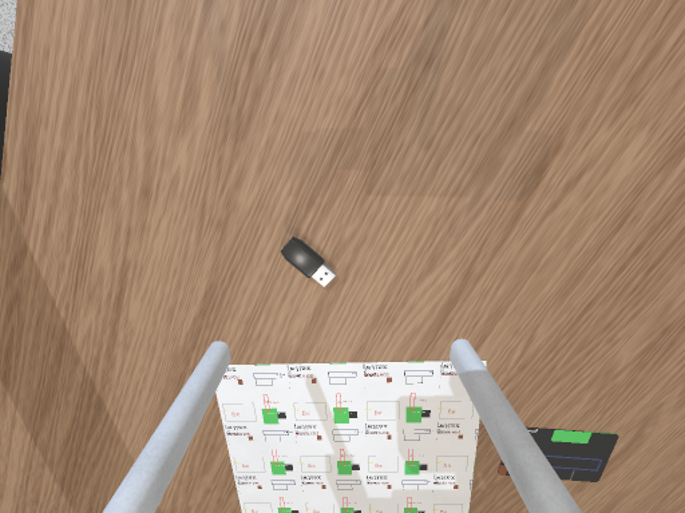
1. Pick the nearer of the spot at pixel (608,273) and the card located at (573,452). Reply in plain English.
That would be the spot at pixel (608,273).
2. distance camera the plug located at (307,261)
Roughly is fine. Reply in plain English.
It's 21 centimeters away.
3. how far is the spot at pixel (319,107) from the card located at (573,452) in real life
Roughly is fine. Reply in plain English.
That's roughly 33 centimeters.
